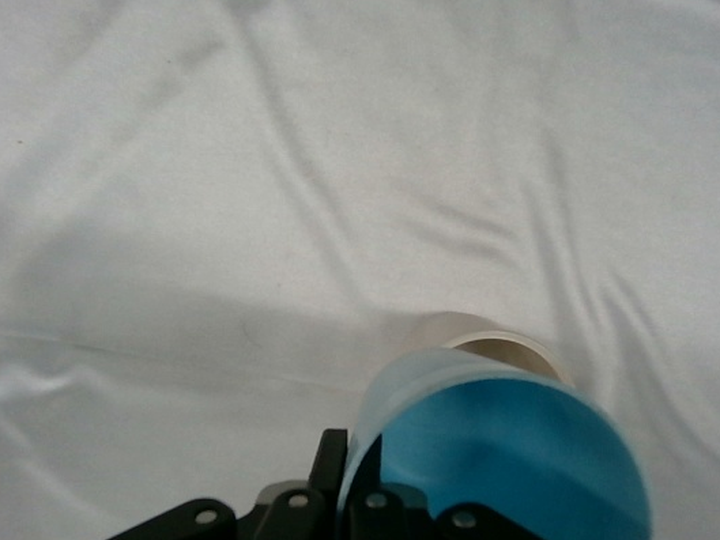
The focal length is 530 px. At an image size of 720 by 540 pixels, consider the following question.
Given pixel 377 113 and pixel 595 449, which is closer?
pixel 595 449

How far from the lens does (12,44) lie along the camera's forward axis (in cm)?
32.7

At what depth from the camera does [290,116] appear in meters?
0.333

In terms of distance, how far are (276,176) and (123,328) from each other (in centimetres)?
13.8

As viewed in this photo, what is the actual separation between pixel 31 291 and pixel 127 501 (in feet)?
0.487

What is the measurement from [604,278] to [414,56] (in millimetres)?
191

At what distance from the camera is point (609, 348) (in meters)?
0.347

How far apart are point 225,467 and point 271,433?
1.50 inches

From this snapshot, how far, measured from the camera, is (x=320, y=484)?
0.128 metres

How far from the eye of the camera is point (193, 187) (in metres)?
0.335

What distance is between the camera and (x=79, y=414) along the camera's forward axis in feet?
1.129

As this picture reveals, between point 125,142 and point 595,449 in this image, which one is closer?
point 595,449

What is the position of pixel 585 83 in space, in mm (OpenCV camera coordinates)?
(146, -121, 335)

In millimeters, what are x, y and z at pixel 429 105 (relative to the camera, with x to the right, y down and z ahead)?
(44, -105, 334)

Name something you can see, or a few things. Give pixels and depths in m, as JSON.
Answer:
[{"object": "blue cup", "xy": [501, 469], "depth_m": 0.187}]

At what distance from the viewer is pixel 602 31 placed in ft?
1.090

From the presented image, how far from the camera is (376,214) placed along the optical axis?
13.34 inches
